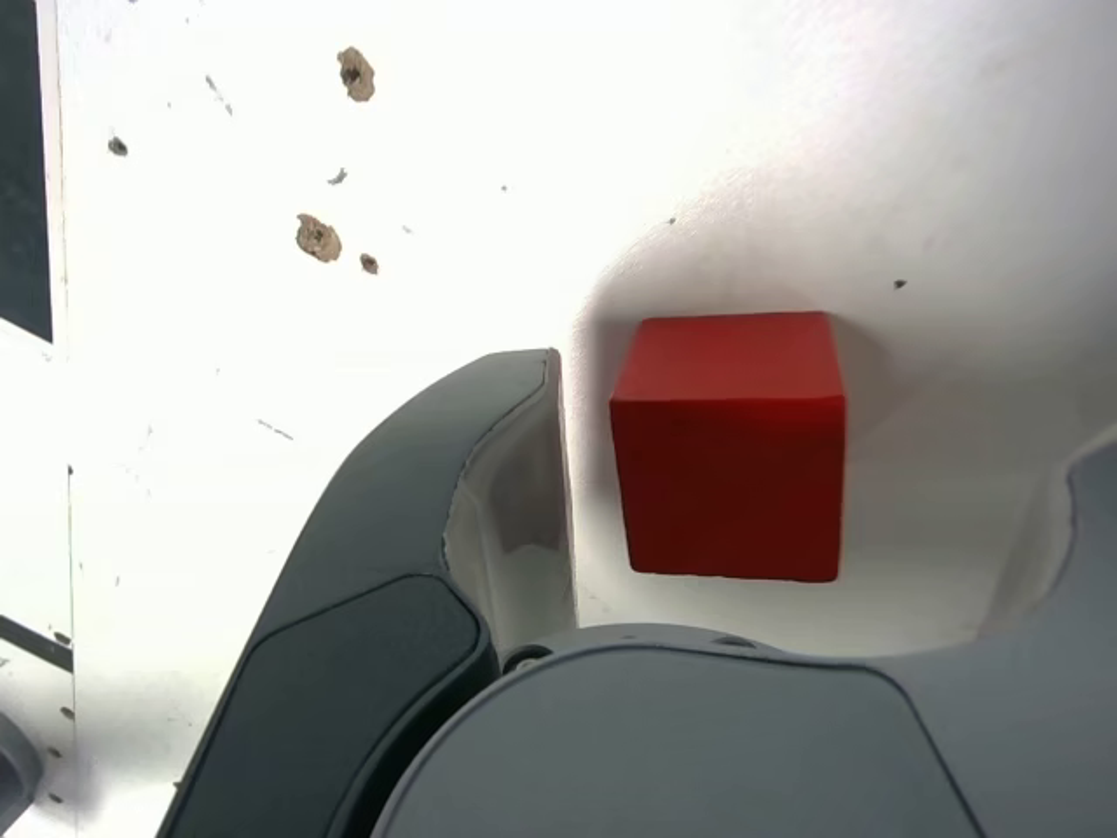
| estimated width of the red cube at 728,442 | 0.039 m |
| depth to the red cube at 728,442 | 0.118 m |
